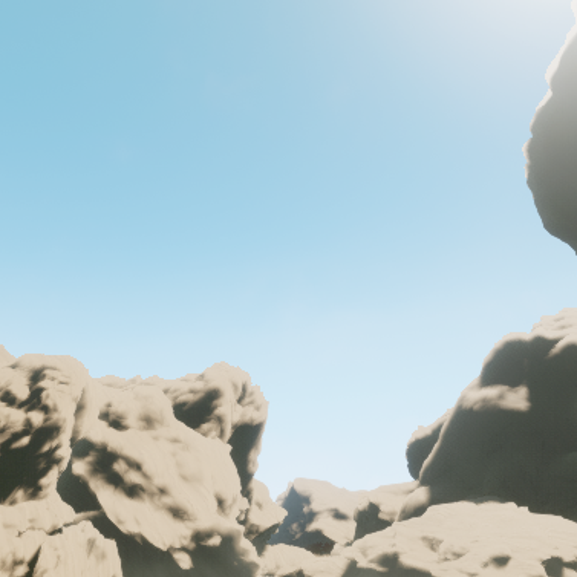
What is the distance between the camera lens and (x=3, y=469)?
53993 millimetres

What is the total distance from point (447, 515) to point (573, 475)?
74.3ft

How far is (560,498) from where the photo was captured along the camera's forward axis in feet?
283

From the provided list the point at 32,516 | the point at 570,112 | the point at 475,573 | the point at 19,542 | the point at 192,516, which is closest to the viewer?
the point at 570,112

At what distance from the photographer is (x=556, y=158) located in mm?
35051

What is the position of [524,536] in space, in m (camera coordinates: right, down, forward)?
(26.97, 28.94, 68.68)

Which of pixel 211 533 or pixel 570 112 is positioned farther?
pixel 211 533

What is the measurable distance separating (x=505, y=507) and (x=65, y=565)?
61732 millimetres

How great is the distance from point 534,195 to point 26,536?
190 feet

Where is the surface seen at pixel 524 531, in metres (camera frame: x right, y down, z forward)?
(27.45, 28.89, 69.81)

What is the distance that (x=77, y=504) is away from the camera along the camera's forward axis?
7606 cm

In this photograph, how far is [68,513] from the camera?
56.7m

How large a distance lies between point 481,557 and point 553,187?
158ft

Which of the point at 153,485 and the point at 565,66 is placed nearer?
the point at 565,66

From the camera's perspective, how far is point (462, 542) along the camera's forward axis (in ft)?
228

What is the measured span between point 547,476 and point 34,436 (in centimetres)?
7818

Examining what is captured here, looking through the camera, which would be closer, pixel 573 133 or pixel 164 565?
pixel 573 133

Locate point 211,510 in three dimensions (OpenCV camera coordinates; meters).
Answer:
(-12.50, 32.42, 76.64)

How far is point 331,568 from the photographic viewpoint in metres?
76.2

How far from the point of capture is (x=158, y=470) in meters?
78.1

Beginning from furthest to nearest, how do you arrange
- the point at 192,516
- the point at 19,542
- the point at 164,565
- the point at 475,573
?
1. the point at 192,516
2. the point at 164,565
3. the point at 475,573
4. the point at 19,542

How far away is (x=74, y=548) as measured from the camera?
178ft

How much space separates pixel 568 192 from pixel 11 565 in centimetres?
5842
